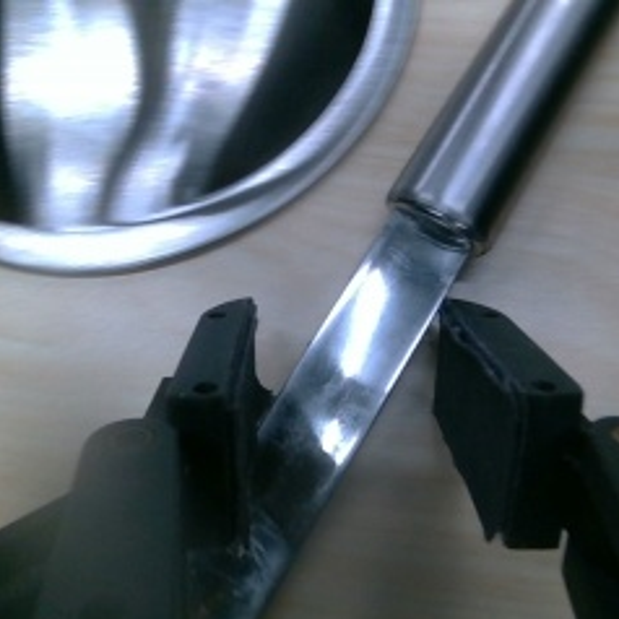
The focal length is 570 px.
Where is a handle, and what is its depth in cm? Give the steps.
Location: (459, 178)
Opposite edges: (461, 78), (543, 123)
Span in pixels = sqrt((543 - 461)**2 + (123 - 78)**2) = 94 px
True span ~ 1.9 cm
Depth = focal length * true span / span in pixels = 570 * 1.9 / 94 = 11.5 cm
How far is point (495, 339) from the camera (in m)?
0.08
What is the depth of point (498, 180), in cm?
11.0
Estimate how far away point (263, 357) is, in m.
0.12
